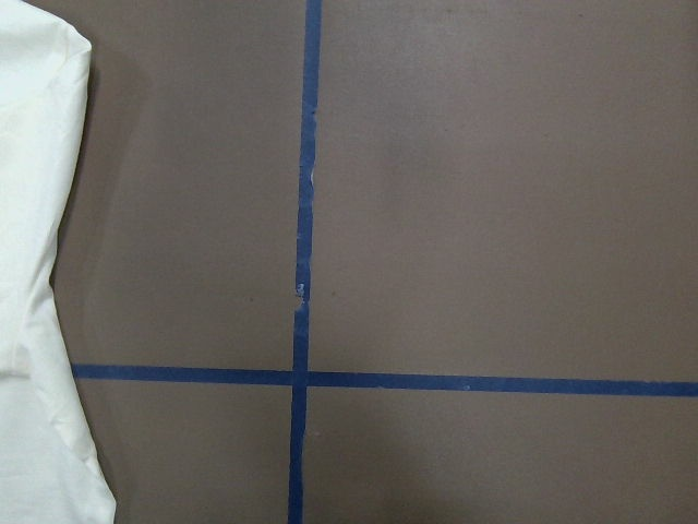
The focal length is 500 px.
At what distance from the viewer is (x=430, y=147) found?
1.080 ft

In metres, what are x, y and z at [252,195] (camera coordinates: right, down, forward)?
(-0.064, -0.042, 0.332)

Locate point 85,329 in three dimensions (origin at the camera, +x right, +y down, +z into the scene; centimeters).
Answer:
(-17.7, 4.6, 33.7)

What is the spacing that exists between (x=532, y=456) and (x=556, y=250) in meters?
0.138

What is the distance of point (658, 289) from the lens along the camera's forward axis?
0.331m

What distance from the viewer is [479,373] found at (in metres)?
0.335

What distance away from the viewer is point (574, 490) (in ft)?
1.107

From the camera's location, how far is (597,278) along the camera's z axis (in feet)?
1.087

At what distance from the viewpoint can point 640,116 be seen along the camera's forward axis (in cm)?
32.7

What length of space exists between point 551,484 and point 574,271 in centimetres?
14.3

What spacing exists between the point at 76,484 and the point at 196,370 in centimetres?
10.9

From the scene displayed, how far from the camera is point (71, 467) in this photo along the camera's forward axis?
0.332 meters

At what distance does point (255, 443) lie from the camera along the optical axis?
33.8cm

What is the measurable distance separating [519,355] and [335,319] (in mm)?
124

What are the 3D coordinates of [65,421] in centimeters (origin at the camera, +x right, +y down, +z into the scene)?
(-18.5, 10.5, 32.7)

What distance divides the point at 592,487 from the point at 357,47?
1.084 ft

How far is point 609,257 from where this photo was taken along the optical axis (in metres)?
0.331

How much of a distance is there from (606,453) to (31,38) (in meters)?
0.470
